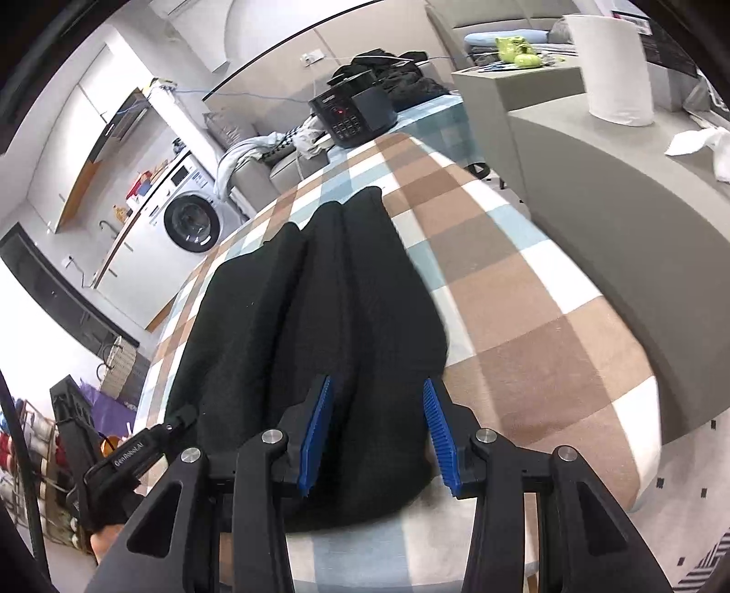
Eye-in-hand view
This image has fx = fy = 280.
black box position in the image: (x=354, y=114)
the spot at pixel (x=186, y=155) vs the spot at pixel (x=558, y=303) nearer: the spot at pixel (x=558, y=303)
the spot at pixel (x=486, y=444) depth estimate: 7.2 cm
